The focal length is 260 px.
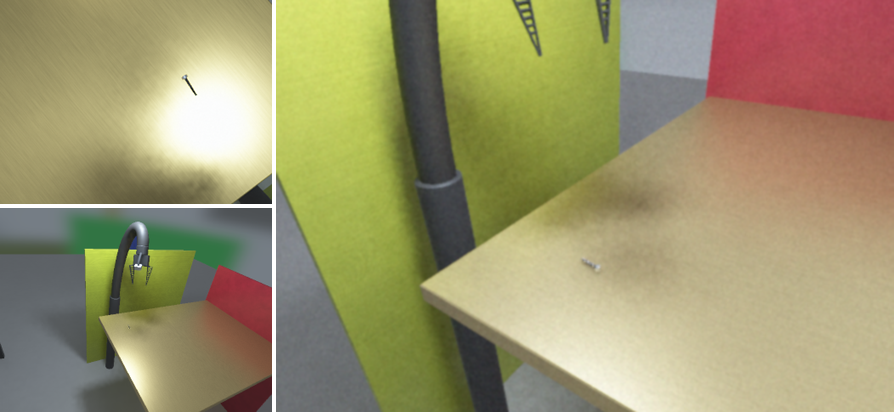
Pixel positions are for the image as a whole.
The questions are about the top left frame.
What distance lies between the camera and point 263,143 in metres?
0.359

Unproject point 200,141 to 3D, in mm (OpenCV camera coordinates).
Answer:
(94, 58, 377)

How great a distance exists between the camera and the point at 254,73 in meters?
0.367

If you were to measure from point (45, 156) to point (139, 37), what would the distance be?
23.4cm

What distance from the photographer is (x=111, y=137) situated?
1.328ft

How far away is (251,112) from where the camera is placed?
1.195 ft

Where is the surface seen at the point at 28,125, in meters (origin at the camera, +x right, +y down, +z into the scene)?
(-0.167, 0.039, 0.433)

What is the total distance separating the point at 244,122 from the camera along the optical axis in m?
0.366

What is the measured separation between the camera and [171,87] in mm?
390

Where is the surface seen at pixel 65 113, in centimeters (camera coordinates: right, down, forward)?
(-10.7, 1.9, 42.2)

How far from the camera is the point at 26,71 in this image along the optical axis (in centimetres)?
43.7

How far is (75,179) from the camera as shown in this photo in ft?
1.357

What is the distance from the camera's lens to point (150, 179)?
390 millimetres
